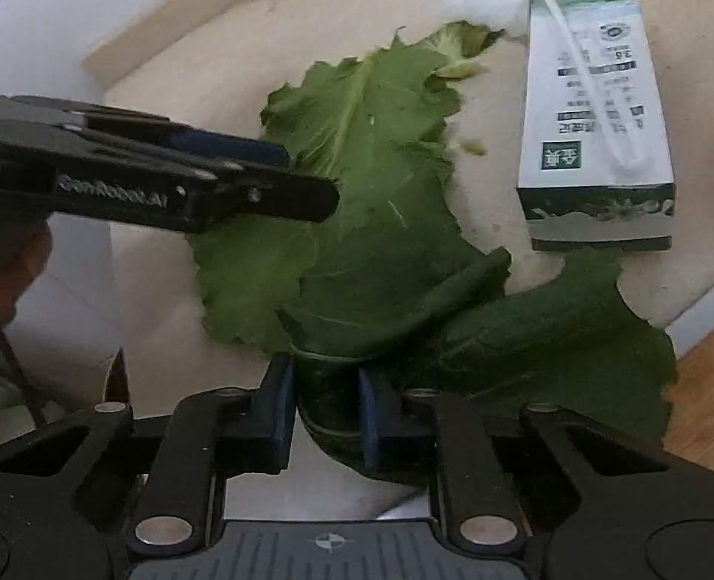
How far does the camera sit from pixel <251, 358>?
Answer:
It's roughly 0.230 m from the lens.
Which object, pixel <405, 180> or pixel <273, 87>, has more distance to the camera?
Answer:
pixel <273, 87>
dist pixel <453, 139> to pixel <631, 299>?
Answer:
About 0.117 m, straight-line.
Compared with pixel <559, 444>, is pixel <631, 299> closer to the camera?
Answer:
No.
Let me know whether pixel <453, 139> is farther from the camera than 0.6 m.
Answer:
No.
